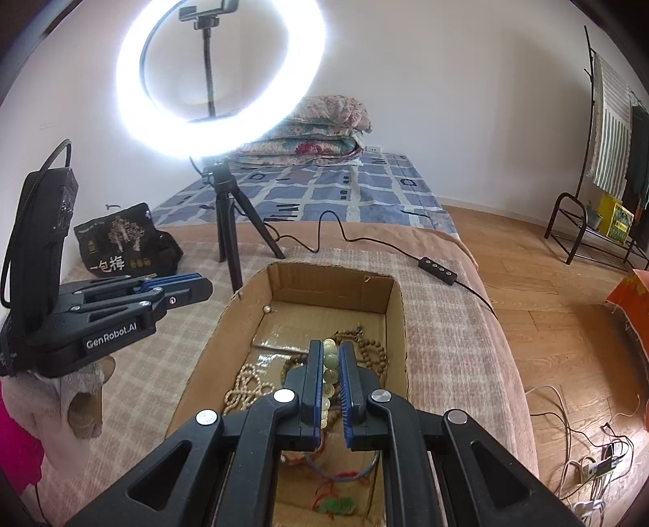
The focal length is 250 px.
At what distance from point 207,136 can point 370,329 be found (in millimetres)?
308

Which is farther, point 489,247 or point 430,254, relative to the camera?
point 489,247

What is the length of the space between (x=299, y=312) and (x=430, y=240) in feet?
1.043

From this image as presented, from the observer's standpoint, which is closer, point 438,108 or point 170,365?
point 170,365

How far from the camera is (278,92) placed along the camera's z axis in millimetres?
205

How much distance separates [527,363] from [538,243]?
1064mm

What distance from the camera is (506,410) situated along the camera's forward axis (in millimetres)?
194

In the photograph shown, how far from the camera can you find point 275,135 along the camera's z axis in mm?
937

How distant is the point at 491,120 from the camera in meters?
1.054

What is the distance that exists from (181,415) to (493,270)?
1.173 meters

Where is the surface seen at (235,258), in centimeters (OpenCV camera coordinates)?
(-12.5, -3.4, 33.0)

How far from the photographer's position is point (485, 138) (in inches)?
44.93

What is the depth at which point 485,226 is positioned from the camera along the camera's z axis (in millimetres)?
1271

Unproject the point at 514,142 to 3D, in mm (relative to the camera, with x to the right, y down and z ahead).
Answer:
(1232, -913, 1088)

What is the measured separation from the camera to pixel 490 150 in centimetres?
118.4

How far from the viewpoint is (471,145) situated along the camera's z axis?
120.4 centimetres
